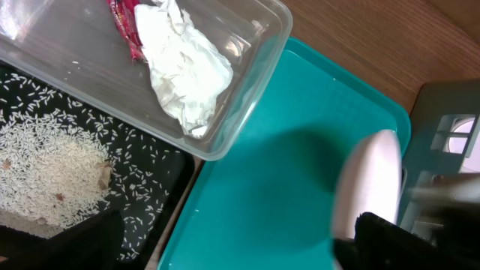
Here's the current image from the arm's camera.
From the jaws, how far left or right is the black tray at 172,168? left: 9.4 centimeters
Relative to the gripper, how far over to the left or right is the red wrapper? left: 13.5 centimeters
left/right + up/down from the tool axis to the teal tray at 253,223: right: 2.0 centimeters, then down: 20.9 centimeters
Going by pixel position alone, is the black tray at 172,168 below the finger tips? no
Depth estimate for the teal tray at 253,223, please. about 36.8 centimeters
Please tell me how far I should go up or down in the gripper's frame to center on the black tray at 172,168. down: 11.6 centimeters
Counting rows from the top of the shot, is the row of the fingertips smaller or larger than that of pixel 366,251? smaller
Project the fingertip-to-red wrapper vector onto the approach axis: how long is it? about 23.1 centimeters
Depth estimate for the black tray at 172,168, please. about 33.6 centimeters
